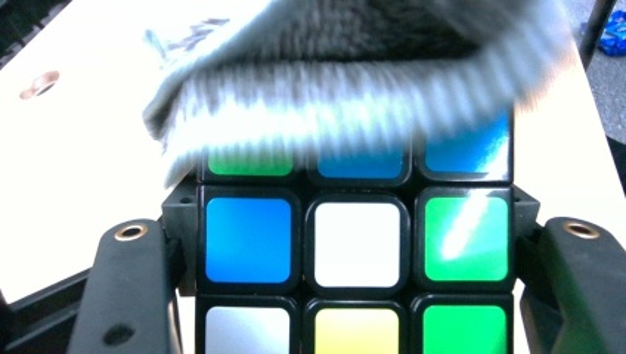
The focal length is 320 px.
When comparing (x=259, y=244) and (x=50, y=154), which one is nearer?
(x=259, y=244)

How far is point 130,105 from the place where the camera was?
0.304 metres

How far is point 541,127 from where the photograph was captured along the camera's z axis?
0.676 feet

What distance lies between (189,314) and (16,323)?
5.14 inches

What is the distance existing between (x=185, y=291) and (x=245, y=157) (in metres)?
0.037

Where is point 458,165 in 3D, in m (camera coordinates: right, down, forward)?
(0.034, -0.003, 0.074)

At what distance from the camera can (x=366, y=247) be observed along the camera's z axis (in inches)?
2.93

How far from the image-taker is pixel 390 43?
0.278ft

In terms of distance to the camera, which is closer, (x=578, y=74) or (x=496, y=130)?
(x=496, y=130)

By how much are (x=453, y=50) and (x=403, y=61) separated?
0.042 ft

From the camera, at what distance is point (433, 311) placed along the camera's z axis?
73 mm

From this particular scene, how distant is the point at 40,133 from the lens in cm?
30.8

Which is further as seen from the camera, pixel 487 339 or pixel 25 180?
pixel 25 180

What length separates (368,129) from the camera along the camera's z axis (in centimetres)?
8.5

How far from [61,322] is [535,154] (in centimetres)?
23.4

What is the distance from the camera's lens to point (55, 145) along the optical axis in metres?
0.293

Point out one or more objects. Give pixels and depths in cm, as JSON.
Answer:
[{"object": "scrambled puzzle cube", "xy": [356, 244], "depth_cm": 7.4}]

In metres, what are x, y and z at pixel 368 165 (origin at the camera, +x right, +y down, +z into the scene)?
(0.013, -0.003, 0.075)
